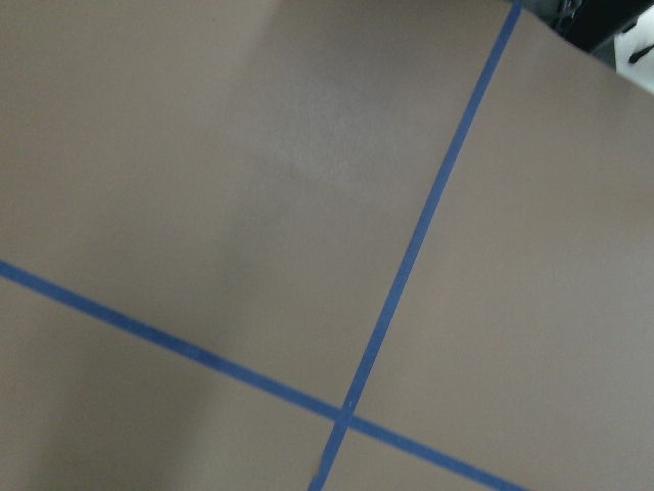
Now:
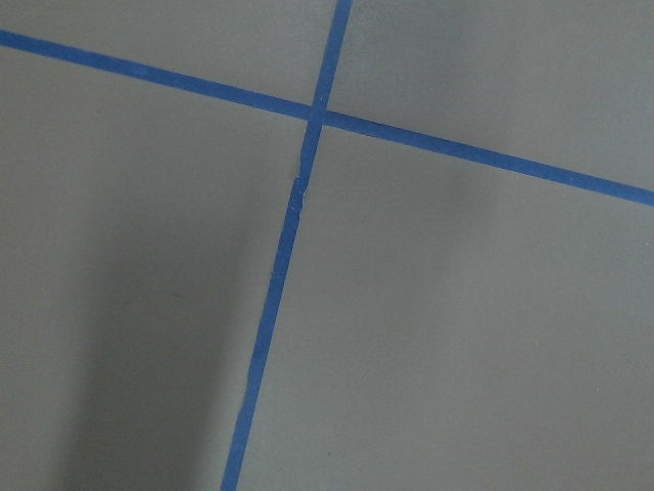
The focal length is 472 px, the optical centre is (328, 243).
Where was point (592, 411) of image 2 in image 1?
out of view
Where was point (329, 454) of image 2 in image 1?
out of view
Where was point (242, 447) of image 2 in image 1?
out of view
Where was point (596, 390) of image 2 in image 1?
out of view
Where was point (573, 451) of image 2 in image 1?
out of view
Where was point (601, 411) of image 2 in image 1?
out of view
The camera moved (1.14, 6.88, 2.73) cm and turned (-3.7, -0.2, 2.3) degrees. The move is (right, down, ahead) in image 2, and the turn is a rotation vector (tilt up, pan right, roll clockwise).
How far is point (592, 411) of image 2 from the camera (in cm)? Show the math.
In image 1: out of view, so can't triangulate
Depth: about 32.8 cm
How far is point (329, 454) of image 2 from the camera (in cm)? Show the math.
In image 1: out of view, so can't triangulate
Depth: about 31.7 cm
